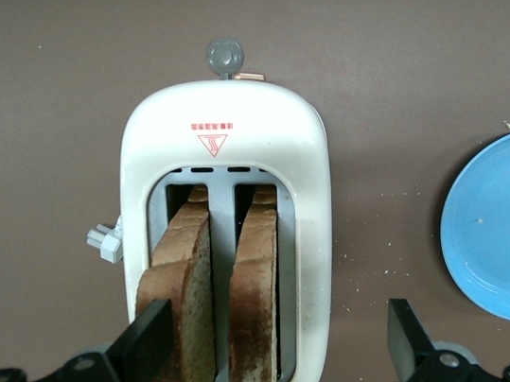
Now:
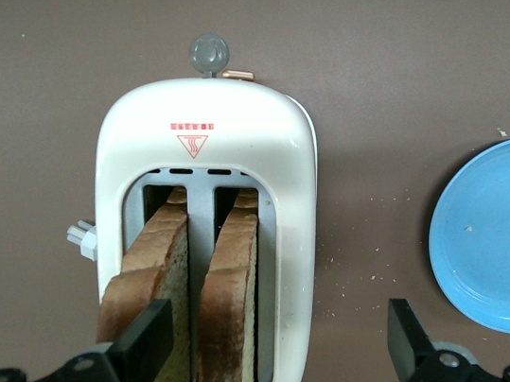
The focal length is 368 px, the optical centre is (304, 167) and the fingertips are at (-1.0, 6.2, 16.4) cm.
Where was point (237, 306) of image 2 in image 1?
[264, 293]
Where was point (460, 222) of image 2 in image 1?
[470, 215]
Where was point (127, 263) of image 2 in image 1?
[157, 257]
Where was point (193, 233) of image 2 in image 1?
[215, 229]
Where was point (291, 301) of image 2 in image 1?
[312, 292]
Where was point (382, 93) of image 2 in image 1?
[389, 90]
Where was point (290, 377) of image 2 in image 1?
[311, 368]
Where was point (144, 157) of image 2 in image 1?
[166, 157]
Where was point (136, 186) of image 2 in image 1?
[159, 186]
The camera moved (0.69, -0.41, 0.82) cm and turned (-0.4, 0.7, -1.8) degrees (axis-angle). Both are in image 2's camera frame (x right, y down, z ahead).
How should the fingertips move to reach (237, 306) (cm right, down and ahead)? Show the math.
Match in image 1: (264, 293)
Lens distortion: small
Corrected for the turn = (264, 293) rotated by (0.4, -0.7, 1.8) degrees = (256, 289)
Parallax in x = 256 − 237 = 19 px
Pixels from centre = 256 − 304 = -48 px
Depth = (focal length × move right − pixels from centre × move ahead) ÷ parallax = (368 × 0.69 − (-48) × 0.82) ÷ 19 = (253.92 − (-39.36)) ÷ 19 = 293.28 ÷ 19 = 15.4 cm
Right of the camera = (x − centre x) × depth ÷ focal length = (237 − 304) × 15.4 ÷ 368 = -2.8 cm
Down from the camera = (y − centre y) × depth ÷ focal length = (306 − 167) × 15.4 ÷ 368 = 5.8 cm
From the fingertips = (right, down, depth) − fingertips = (-2.8, 5.8, 15.4) − (-1.0, 6.2, 16.4) = (-1.8, -0.4, -1.0) cm
If I closed now, would that point be between the fingertips? yes
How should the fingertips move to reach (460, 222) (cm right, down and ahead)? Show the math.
Match in image 1: (470, 215)
Lens distortion: small
Corrected for the turn = (470, 215) rotated by (0.4, -0.7, 1.8) degrees = (463, 217)
Parallax in y = 217 − 222 = -5 px, too small to triangulate
Depth ≈ 36.4 cm
Right of the camera ≈ 15.6 cm
Down from the camera ≈ 5.5 cm
From the fingertips = (right, down, depth) − fingertips = (15.6, 5.5, 36.4) − (-1.0, 6.2, 16.4) = (16.6, -0.7, 20.0) cm
If I closed now, would that point be between the fingertips? no
